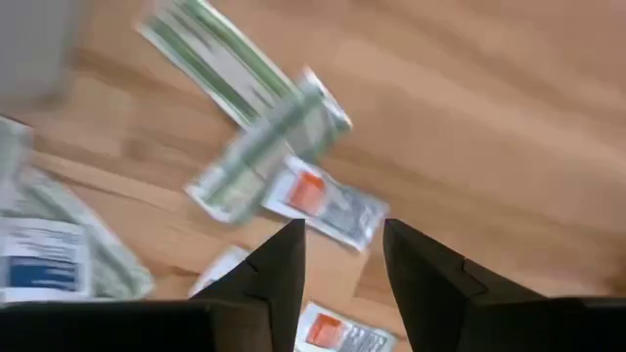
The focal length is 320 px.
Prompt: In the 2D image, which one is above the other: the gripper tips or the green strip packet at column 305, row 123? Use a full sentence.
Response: The green strip packet at column 305, row 123 appears above the gripper tips in the 2D image.

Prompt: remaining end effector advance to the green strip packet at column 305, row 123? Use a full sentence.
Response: Counting only the direction the gripper points, the green strip packet at column 305, row 123 is ahead of the jaw tips by 7.1 cm.

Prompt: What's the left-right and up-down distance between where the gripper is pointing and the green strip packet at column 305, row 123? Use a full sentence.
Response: Lining the jaws up with the green strip packet at column 305, row 123 requires a translation of 1.8 cm left and 2.3 cm up.

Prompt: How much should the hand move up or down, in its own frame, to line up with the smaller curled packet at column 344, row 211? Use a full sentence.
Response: For the arm to point straight at the smaller curled packet at column 344, row 211, its up/down shift in the tool frame is 2.6 cm down.

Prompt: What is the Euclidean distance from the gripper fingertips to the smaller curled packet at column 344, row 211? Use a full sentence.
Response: The smaller curled packet at column 344, row 211 lies roughly 7.1 cm from the fingertips.

